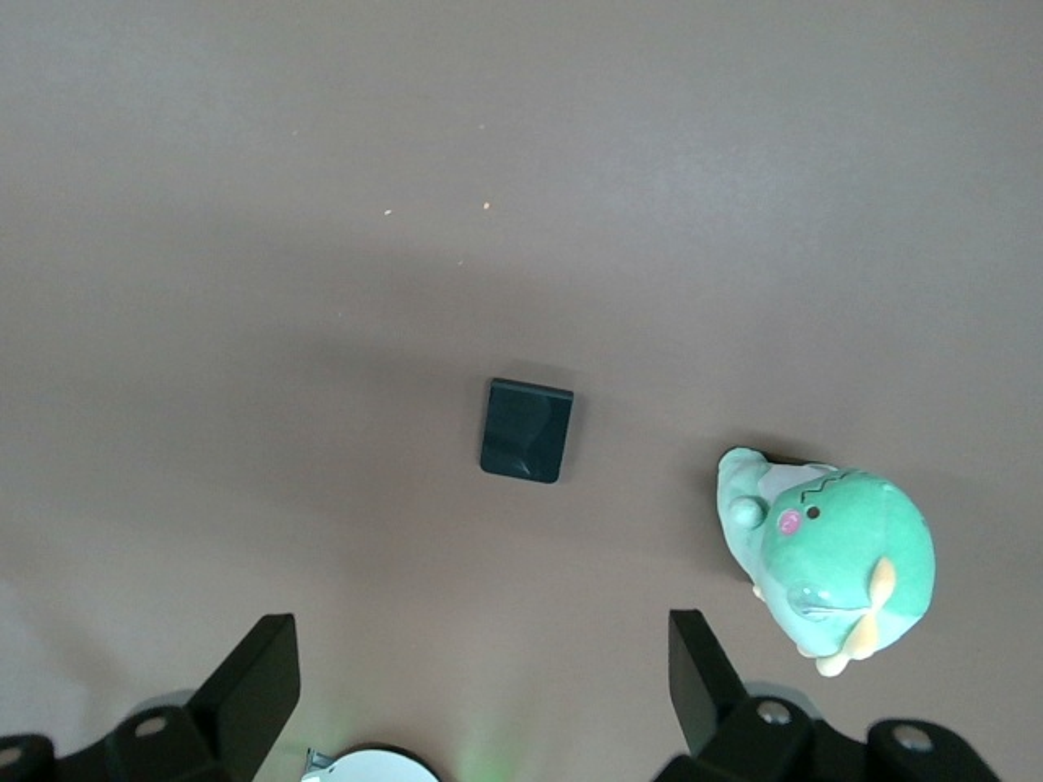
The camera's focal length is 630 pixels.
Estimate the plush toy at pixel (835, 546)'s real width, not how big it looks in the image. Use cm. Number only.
11.1

